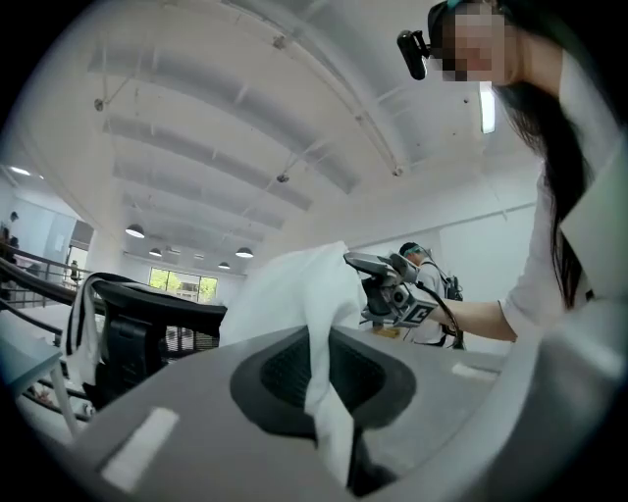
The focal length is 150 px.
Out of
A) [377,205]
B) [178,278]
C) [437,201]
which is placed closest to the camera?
[437,201]

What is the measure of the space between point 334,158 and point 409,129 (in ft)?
4.928

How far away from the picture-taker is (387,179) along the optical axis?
9.426 ft

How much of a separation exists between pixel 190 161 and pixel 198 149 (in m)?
0.400

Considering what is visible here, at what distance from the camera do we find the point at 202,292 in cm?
539.7

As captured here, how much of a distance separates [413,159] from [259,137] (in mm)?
2966

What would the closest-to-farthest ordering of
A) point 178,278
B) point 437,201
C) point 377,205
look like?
point 437,201
point 377,205
point 178,278

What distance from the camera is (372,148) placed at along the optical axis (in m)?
2.380

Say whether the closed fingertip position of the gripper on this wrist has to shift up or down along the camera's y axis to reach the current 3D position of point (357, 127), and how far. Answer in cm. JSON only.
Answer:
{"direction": "up", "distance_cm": 213.9}

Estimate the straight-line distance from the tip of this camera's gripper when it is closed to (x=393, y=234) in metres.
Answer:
2.940

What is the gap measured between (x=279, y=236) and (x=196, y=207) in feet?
9.548

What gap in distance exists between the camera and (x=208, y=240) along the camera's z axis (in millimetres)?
5417

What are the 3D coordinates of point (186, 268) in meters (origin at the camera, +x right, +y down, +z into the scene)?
(-5.281, 0.704, 4.939)

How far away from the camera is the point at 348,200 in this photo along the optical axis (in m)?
3.504

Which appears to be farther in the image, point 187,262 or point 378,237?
point 187,262

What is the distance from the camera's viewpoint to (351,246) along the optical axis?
3222 millimetres

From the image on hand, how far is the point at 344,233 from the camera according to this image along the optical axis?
340.8cm

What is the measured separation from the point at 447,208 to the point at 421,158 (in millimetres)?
1137

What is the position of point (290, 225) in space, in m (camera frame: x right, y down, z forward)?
(-0.830, -0.843, 4.883)

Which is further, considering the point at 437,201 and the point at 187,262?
the point at 187,262

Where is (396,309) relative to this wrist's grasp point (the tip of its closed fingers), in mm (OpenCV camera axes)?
(139, 53, 130)

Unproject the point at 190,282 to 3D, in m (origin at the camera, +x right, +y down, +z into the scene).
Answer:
(-5.277, 1.350, 5.110)

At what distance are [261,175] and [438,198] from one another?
3780mm

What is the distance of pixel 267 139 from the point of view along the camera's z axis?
2317 millimetres

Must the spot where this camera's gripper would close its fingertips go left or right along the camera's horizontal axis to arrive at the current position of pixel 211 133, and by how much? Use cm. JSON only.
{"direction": "left", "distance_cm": 196.9}

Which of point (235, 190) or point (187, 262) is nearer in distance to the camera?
point (235, 190)

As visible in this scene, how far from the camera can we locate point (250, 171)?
3.060 m
